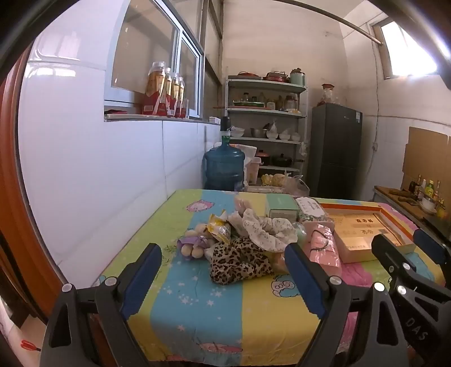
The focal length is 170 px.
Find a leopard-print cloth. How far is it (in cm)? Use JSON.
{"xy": [240, 260], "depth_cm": 26.6}
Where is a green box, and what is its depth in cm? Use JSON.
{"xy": [281, 205], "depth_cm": 36.8}
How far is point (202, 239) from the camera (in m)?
0.316
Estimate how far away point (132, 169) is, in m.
0.358
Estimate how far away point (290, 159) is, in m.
2.079
